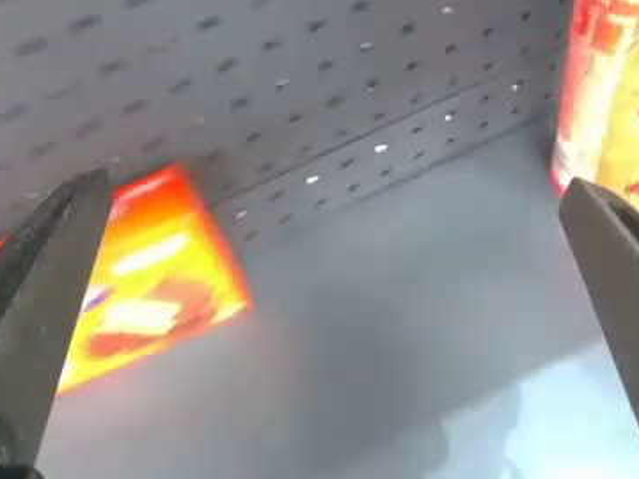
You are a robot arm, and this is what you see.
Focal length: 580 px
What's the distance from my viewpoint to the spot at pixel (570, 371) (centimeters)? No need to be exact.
32 cm.
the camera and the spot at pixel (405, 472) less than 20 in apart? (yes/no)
Yes.
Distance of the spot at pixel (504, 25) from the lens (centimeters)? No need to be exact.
35 cm.
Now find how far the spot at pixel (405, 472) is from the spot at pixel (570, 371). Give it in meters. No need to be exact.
0.10 m.
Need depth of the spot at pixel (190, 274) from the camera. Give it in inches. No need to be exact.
13 in.
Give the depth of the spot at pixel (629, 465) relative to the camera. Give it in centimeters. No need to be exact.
29 cm.
